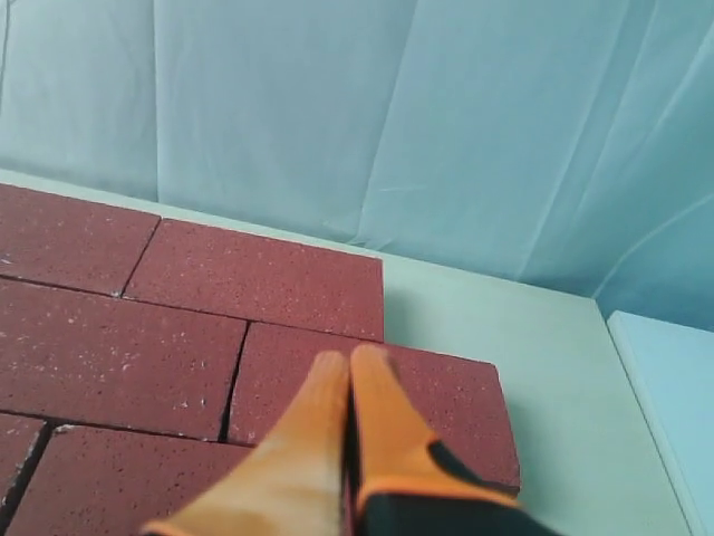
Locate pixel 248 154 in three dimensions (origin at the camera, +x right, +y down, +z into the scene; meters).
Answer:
(-0.123, -0.103, 0.634)

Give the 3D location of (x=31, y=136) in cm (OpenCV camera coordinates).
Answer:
(-37.6, -12.5, 64.6)

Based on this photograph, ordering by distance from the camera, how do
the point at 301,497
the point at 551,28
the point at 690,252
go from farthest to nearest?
the point at 690,252 > the point at 551,28 > the point at 301,497

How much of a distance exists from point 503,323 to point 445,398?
0.20 meters

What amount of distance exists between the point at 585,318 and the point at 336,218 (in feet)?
1.10

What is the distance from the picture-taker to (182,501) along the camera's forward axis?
369 millimetres

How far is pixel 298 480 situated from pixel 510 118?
56.3 centimetres

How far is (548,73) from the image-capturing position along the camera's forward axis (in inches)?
21.63

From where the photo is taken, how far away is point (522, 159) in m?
0.61

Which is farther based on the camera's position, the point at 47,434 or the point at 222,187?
the point at 222,187

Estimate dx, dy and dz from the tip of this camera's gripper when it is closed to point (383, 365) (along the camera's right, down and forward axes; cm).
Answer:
(0.6, -0.8, -1.2)

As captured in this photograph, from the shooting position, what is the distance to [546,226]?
663 mm

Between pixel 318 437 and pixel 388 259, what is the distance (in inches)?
24.05

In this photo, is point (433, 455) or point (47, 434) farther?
point (47, 434)

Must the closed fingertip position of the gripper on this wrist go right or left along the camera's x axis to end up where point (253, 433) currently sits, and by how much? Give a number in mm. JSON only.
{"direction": "left", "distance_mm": 75}

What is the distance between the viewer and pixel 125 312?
474 mm

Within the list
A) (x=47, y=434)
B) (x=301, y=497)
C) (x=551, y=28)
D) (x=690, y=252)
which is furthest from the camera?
(x=690, y=252)

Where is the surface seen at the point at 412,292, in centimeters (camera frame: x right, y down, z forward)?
(6.8, 5.7, 65.3)

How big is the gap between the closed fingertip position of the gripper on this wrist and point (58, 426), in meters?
0.35

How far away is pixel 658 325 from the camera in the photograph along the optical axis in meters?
0.69

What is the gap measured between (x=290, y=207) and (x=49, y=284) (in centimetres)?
27.9

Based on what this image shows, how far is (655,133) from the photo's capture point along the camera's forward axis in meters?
0.58

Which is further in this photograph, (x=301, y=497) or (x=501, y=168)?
(x=501, y=168)

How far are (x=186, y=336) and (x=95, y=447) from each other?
0.11 meters

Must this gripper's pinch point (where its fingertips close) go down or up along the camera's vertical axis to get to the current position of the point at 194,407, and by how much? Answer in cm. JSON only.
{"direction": "down", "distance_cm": 9.2}

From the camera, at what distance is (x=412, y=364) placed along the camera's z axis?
50.1 cm

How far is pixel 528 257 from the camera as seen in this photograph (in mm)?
694
